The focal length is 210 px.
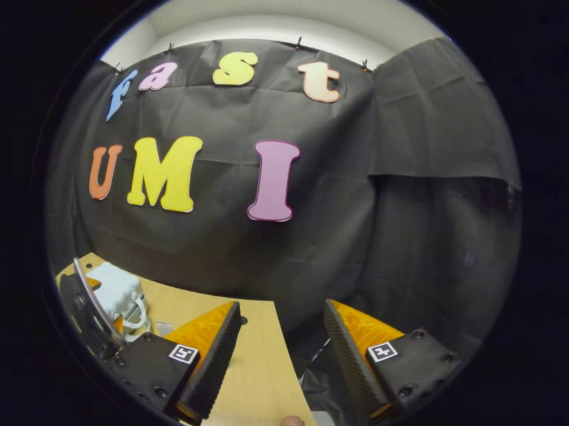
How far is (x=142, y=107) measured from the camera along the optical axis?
0.634m

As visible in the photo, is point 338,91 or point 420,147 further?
point 338,91

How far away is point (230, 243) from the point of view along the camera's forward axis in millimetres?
717

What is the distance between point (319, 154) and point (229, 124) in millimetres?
394

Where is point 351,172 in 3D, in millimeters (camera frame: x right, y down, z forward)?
(292, -199, 813)

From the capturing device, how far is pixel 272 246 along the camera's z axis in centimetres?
75.8

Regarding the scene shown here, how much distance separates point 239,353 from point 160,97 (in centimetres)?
120.3

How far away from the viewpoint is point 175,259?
0.692m

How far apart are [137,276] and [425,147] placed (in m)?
1.393

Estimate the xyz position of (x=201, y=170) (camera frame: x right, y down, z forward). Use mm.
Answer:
(-312, -182, 681)

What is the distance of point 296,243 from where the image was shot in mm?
780

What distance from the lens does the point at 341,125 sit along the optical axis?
2.511ft

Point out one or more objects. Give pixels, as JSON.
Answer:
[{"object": "suitcase", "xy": [116, 289]}]

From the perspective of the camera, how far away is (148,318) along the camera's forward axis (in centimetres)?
47.1

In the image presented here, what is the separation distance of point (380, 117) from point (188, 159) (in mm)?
900

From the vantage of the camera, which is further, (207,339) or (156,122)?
(156,122)

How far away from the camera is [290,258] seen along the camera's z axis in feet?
2.561
